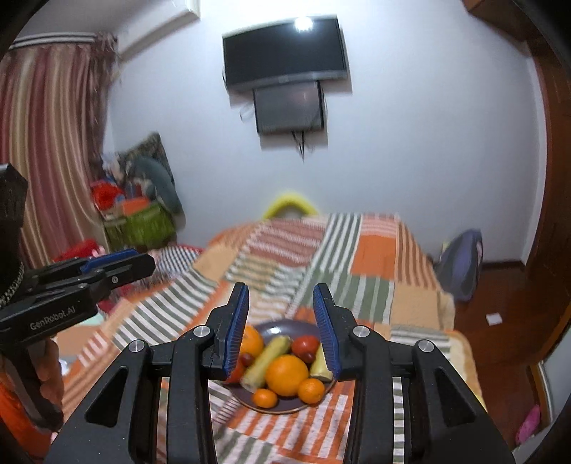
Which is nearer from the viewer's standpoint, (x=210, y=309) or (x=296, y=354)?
(x=296, y=354)

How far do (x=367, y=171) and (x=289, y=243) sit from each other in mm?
856

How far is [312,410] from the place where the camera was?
236 mm

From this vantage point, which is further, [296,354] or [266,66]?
[266,66]

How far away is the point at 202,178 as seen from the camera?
4.865ft

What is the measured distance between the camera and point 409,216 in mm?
1229

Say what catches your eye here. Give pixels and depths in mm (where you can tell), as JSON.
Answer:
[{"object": "curtain", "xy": [46, 143]}, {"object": "bag", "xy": [463, 264], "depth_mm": 962}, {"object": "green basket", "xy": [142, 223], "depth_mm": 1339}]

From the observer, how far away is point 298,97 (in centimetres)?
103.8

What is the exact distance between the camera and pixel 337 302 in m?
0.44

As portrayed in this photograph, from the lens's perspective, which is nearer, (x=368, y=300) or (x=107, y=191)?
(x=368, y=300)

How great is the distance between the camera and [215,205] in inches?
61.04

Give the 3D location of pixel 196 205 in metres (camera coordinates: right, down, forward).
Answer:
(-0.626, -0.241, 1.588)

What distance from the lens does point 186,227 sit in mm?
1704

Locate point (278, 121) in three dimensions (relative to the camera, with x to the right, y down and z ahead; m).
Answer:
(0.001, -0.649, 1.125)

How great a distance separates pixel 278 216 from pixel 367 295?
3.422 feet

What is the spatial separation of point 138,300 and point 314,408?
1.444 ft

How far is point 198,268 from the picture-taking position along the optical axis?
21.83 inches

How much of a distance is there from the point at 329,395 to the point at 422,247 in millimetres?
1388
